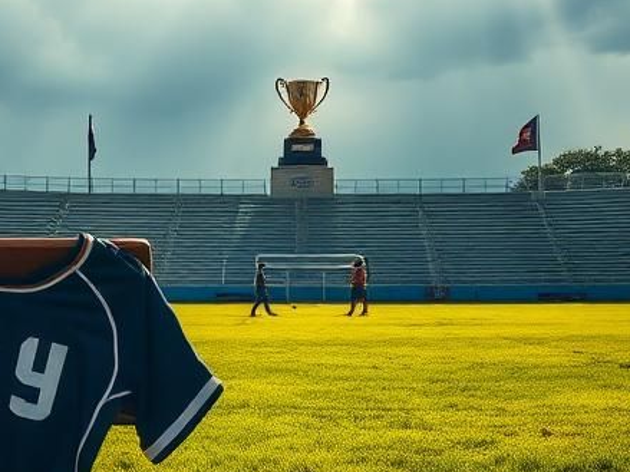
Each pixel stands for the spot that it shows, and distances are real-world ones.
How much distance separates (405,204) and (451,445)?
54266mm

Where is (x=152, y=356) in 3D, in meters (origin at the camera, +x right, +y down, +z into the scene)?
(-0.64, 0.48, 3.58)

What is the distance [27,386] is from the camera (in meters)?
3.55

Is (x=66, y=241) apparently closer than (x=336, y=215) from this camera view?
Yes

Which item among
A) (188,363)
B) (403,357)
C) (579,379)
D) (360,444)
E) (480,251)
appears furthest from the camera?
(480,251)

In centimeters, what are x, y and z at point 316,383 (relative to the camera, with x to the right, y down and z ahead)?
(1, 157, 968)

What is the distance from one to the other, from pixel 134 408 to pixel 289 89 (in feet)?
191

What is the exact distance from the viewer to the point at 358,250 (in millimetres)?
54607

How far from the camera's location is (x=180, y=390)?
353 centimetres

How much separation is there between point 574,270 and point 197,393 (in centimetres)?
4983

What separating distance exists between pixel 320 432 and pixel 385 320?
17866mm

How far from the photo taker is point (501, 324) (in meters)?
21.8

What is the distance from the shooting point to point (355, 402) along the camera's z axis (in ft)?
26.9

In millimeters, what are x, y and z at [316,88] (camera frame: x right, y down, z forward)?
(85, -10080, 60938)

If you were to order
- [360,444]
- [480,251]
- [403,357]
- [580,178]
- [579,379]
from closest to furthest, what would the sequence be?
[360,444], [579,379], [403,357], [480,251], [580,178]

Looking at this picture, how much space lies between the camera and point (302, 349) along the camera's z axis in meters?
14.1

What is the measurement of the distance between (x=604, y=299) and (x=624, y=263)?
5.62 metres

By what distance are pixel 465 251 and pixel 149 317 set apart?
168 feet

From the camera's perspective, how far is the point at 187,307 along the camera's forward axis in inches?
1479

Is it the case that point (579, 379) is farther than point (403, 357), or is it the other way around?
point (403, 357)

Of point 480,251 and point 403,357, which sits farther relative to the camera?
point 480,251

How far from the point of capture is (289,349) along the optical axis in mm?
14168

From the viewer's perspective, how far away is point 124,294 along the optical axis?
11.8 ft
